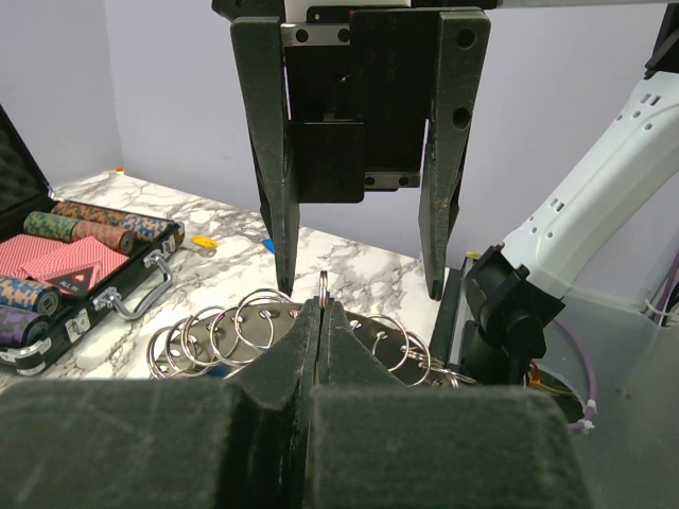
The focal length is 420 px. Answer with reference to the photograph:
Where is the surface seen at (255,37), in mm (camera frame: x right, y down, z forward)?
(-37, -94, 175)

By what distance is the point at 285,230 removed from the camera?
0.603 ft

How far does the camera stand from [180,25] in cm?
72.0

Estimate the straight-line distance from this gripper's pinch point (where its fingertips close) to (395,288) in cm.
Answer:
47.4

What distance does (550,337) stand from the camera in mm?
560

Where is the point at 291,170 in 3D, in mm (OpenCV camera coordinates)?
(-24, -42, 198)

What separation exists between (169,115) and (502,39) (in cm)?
60.8

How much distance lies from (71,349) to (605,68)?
72.9 cm

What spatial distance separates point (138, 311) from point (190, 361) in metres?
0.107

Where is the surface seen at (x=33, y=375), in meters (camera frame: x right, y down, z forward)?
(-0.290, 0.109, 0.385)

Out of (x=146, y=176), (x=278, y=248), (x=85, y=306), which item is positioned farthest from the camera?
(x=146, y=176)

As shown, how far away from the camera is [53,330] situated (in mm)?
391

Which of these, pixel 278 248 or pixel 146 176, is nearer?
pixel 278 248

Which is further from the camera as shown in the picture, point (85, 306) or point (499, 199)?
point (499, 199)

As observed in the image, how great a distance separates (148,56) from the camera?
766 mm

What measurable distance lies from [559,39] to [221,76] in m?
0.541

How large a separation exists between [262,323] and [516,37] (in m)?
0.511

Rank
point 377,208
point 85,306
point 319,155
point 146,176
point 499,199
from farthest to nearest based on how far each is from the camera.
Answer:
point 146,176 → point 377,208 → point 499,199 → point 85,306 → point 319,155

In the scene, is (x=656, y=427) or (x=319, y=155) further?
(x=656, y=427)

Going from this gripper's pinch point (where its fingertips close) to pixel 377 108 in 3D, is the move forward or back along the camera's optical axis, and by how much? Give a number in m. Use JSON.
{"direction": "forward", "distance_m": 0.056}

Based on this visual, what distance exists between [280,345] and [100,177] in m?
0.870

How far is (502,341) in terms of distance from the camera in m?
0.396

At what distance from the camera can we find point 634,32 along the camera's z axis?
1.709ft

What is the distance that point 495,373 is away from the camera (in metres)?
0.428

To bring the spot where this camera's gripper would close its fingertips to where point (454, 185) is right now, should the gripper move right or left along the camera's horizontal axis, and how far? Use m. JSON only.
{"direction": "right", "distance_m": 0.056}

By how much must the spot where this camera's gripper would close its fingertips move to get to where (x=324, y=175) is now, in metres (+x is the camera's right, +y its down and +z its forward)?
(-0.004, -0.065, 0.079)

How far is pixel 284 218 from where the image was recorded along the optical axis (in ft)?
0.602
